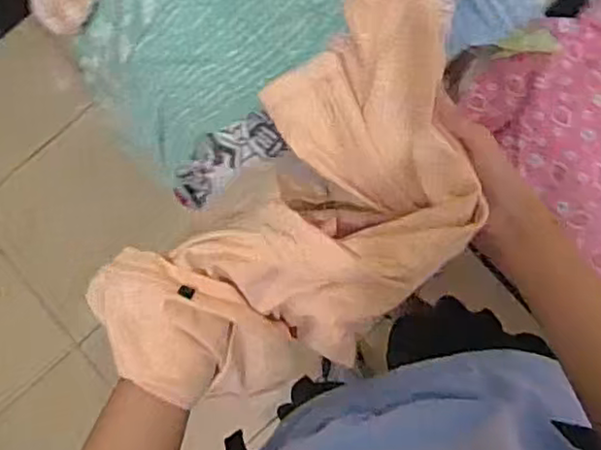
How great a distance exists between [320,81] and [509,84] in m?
0.479

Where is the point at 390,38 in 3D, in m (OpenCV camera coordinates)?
(0.064, -0.132, 0.465)

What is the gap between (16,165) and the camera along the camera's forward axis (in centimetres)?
160.9

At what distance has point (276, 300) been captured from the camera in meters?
0.504

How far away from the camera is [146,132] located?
987 millimetres

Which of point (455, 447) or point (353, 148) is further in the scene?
point (353, 148)

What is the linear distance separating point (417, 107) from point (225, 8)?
1.364 feet

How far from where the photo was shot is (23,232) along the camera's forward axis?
159.8 cm

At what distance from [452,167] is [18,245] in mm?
1372

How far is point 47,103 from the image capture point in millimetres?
1580

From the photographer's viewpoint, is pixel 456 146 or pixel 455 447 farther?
pixel 456 146

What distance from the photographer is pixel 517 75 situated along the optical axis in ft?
2.920

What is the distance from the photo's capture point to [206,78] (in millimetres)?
840

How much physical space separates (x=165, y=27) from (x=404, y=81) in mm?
466

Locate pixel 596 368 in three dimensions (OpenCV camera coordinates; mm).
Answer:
(202, 98, 452)

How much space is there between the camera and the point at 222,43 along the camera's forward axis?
2.670ft

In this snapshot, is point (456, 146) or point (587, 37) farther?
point (587, 37)

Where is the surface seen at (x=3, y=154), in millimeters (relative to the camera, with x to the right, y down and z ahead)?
(-715, -170, 1608)

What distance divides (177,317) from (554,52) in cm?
66.4

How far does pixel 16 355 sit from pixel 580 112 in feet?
4.441

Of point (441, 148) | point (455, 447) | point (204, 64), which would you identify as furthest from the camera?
point (204, 64)

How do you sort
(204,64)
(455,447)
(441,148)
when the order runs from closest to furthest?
(455,447), (441,148), (204,64)

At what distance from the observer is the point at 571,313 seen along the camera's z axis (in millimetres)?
466
